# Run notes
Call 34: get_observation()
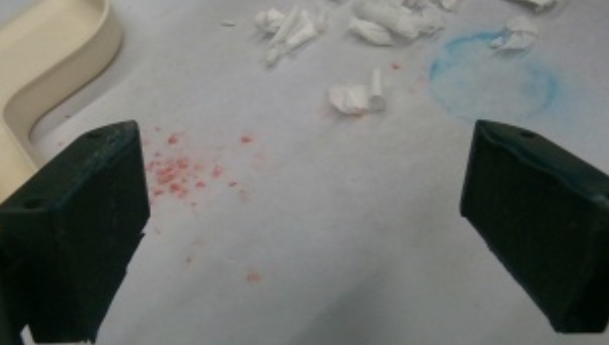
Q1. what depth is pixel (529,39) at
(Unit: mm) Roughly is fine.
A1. 180

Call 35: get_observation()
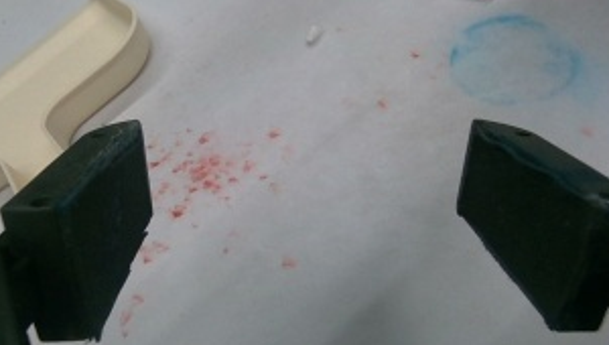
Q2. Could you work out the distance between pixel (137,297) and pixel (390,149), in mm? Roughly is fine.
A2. 107

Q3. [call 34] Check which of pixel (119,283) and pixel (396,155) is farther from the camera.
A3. pixel (396,155)

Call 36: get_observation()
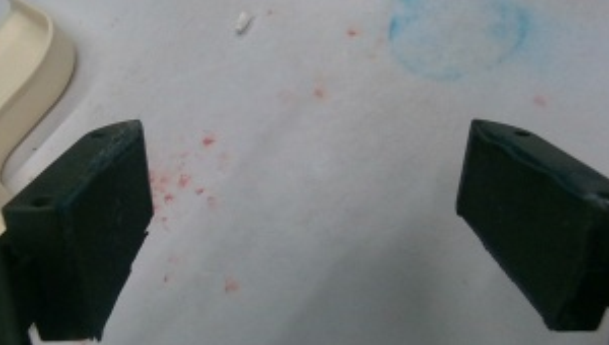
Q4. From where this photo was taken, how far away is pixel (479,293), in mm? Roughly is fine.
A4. 115

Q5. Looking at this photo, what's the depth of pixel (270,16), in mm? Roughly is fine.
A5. 186

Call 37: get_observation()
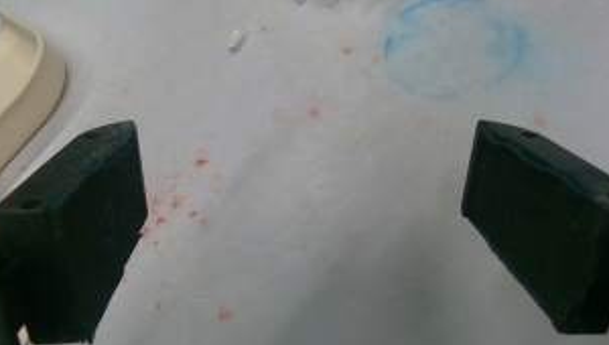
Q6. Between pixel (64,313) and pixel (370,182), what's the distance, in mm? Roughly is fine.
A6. 92

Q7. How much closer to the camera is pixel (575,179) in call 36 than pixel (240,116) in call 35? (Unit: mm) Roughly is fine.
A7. 117

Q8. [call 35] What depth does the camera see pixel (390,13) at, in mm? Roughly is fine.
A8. 206

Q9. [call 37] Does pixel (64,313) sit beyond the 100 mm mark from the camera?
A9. no

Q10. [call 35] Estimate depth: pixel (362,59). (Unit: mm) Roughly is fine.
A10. 193

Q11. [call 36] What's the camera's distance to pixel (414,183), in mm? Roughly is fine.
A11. 133

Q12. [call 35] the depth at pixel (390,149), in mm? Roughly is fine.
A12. 165

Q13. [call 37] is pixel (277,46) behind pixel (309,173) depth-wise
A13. yes

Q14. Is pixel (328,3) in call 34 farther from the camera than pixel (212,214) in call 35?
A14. yes

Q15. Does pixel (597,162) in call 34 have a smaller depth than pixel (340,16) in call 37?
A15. yes

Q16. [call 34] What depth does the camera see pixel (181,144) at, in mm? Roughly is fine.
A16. 178

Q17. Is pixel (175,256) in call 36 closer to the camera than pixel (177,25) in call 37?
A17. yes

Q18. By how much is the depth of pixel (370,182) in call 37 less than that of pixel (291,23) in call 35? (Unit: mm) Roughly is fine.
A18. 82

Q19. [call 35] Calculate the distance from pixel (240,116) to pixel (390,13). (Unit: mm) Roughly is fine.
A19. 85

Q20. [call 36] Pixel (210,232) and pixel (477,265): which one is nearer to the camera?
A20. pixel (477,265)

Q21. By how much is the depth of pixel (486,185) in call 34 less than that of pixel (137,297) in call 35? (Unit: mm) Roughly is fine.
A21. 60

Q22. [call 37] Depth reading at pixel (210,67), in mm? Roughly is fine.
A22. 184

